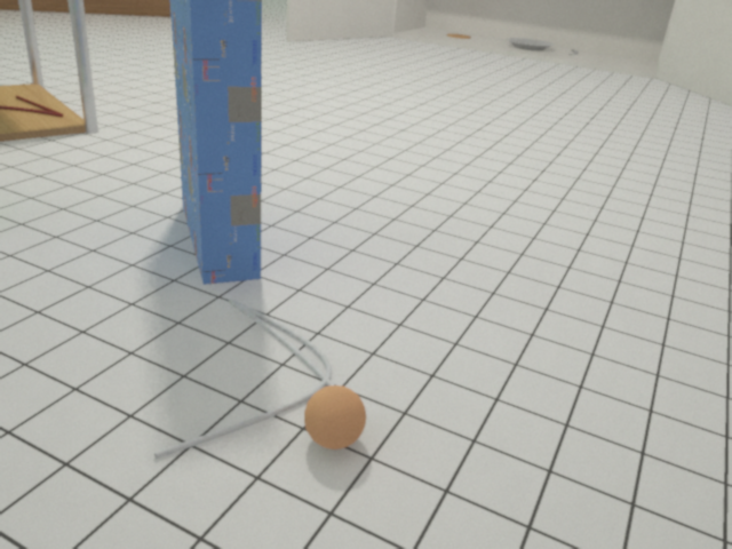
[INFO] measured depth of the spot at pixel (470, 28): 2356 millimetres
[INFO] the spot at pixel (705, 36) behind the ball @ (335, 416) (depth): 1274 millimetres
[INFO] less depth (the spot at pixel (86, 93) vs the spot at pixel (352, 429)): The spot at pixel (352, 429)
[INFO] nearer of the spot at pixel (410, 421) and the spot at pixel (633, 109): The spot at pixel (410, 421)
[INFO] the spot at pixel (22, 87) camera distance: 1184 millimetres
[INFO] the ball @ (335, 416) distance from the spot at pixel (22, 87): 1077 millimetres
